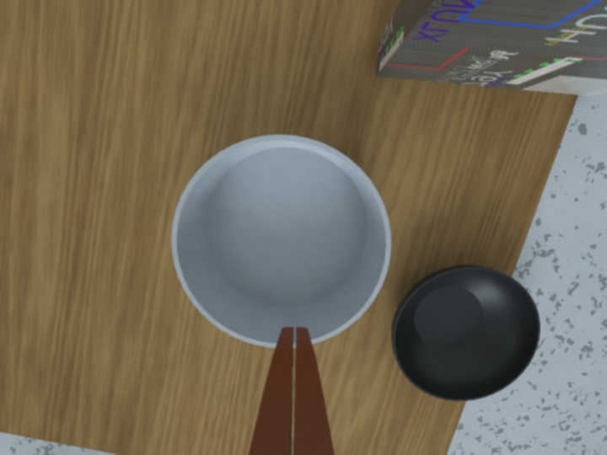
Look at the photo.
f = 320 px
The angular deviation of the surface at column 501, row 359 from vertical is 38 deg.
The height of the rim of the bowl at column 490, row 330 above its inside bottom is 25 mm.
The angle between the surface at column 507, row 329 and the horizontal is 41 deg.
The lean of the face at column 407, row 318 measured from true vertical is 60 deg.
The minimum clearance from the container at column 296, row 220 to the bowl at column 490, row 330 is 29 mm.
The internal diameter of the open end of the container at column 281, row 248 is 109 mm.
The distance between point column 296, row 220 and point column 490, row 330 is 159 mm.
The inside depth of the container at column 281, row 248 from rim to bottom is 46 mm.
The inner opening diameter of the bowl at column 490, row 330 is 91 mm.
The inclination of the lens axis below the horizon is 79 deg.
